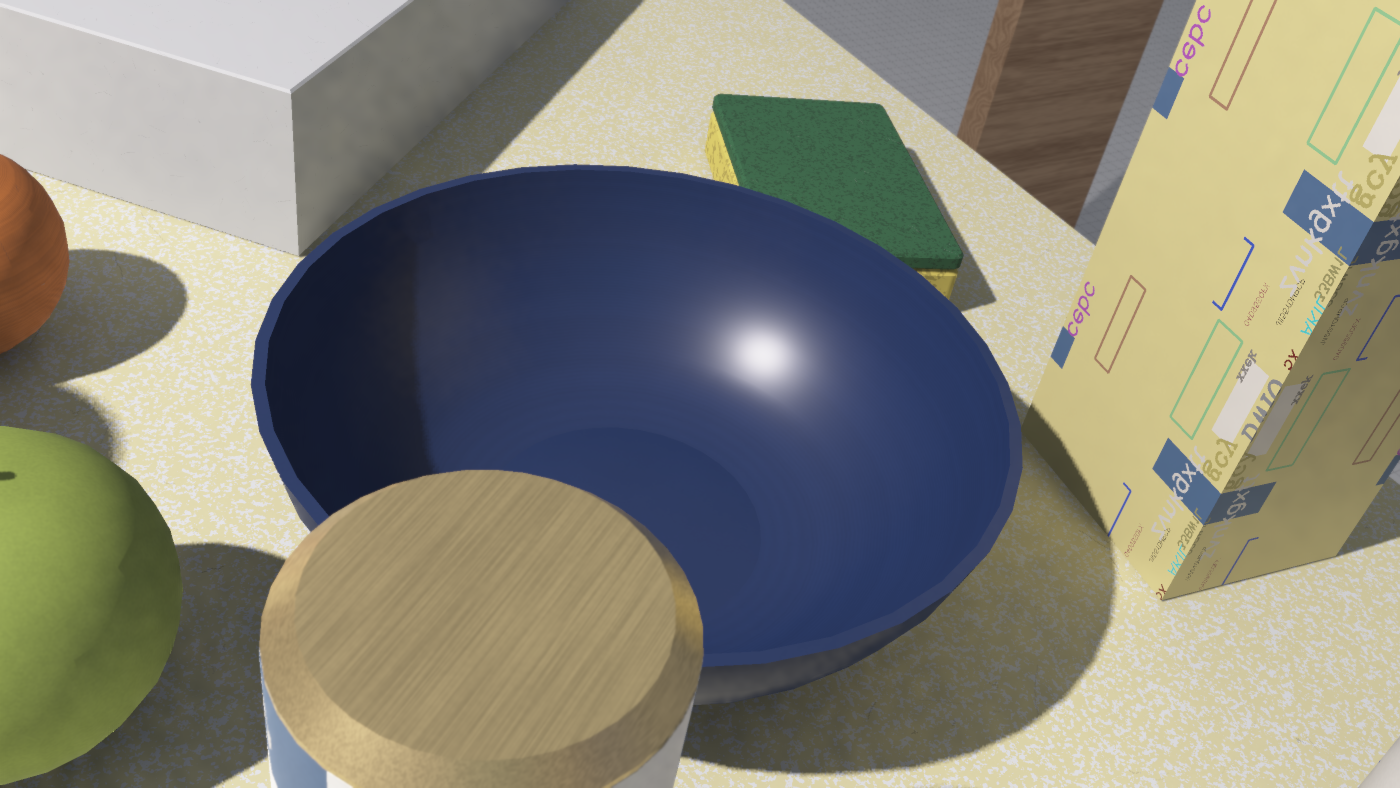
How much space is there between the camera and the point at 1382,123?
28.3cm

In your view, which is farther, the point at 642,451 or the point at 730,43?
the point at 730,43

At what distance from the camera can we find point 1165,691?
0.343 meters

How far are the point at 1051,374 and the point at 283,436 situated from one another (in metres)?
0.223

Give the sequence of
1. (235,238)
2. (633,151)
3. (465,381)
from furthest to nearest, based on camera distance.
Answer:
(633,151) → (235,238) → (465,381)

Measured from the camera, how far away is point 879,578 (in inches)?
12.97

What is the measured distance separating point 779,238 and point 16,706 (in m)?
0.233

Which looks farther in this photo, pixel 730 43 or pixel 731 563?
pixel 730 43

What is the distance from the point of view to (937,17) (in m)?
2.953

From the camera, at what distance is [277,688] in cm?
14.8

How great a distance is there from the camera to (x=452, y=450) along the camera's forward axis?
1.184 ft

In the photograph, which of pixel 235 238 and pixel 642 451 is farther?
pixel 235 238

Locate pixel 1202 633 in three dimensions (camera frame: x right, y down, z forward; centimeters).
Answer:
(13.7, 6.5, 36.1)

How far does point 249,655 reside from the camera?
1.011 ft

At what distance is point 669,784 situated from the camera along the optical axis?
0.166 m

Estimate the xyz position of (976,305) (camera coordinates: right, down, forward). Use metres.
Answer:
(0.097, -0.031, 0.467)

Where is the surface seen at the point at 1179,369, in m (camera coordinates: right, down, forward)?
(0.126, -0.006, 0.348)

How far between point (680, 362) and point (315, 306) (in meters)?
0.111

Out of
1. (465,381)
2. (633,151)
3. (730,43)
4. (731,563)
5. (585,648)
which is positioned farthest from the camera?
(730,43)

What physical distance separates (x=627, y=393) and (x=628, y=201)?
0.186 feet

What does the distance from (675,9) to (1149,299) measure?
33.4 cm

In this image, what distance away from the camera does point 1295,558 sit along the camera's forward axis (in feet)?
1.256

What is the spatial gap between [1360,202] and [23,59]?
1.253ft
